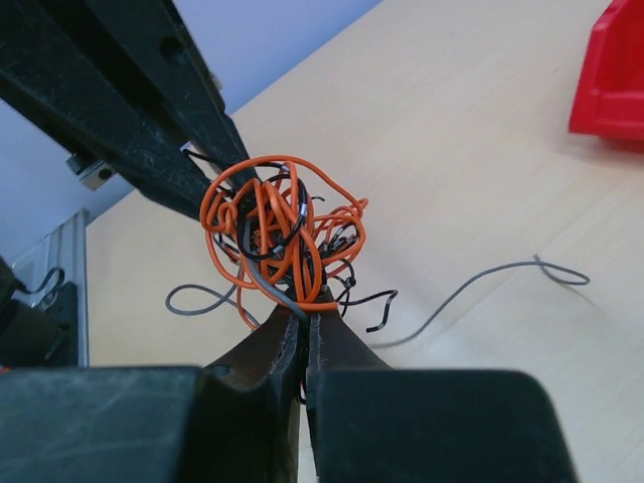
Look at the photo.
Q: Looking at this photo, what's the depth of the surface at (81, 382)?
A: about 3.3 cm
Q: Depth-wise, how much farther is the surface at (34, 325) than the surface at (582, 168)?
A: about 11.4 cm
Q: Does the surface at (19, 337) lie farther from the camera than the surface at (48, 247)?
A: no
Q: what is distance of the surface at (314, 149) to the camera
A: about 45.9 cm
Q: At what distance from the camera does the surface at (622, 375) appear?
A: about 20.1 cm
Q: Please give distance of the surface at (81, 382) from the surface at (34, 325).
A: about 46.2 cm
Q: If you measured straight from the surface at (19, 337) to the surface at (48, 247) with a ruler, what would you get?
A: about 28.2 cm
